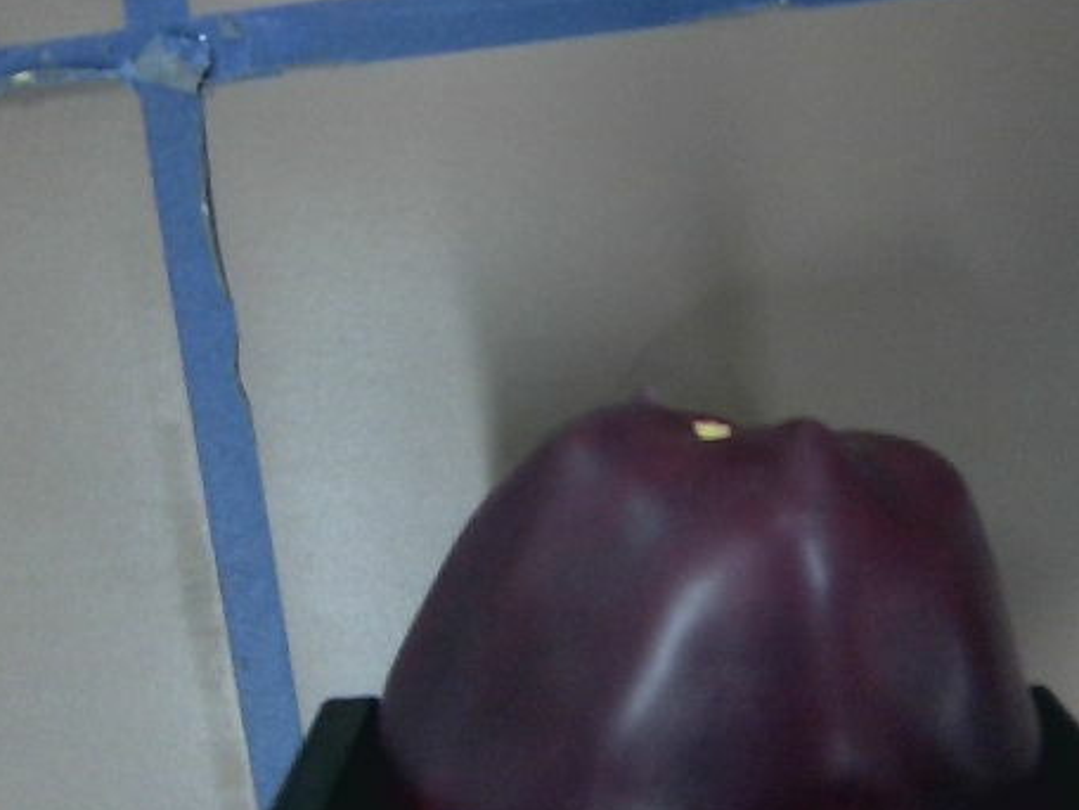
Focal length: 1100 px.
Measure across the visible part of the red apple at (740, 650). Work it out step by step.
Real size ≈ 8.5 cm
Edge pixels: (403, 650), (1013, 650)
Size in pixels = 1013 − 403 = 610 px
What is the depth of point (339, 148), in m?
0.167
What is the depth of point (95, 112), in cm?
16.9
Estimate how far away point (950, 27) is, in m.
0.155
